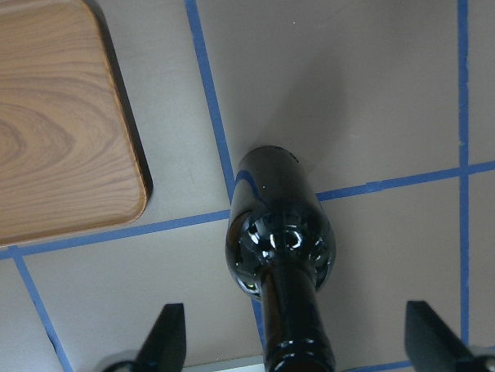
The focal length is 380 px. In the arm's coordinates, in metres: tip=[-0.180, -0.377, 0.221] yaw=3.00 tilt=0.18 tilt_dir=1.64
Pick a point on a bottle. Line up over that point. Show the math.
Bottle: pixel (280, 245)
Going straight down, the gripper lands at: (284, 261)
Error right in the picture ~ 0.000 m
Error up in the picture ~ 0.001 m
Picture right, in the arm's axes = (cos(yaw), sin(yaw)) = (cos(3.00), sin(3.00)) = (-0.990, 0.141)
Picture up, in the arm's axes = (-sin(yaw), cos(yaw)) = (-0.141, -0.990)
Move = error right * picture right + error up * picture up = 0.000 * (-0.990, 0.141) + 0.001 * (-0.141, -0.990) = (0.000, -0.001) m
Goal = tip + move = (-0.180, -0.377) + (0.000, -0.001) = (-0.180, -0.378) m
Distance to move = sqrt(0.000**2 + (-0.001)**2) = 0.001 m
Already lined up (within 0.02 m)? 0.001 < 0.02, so yes
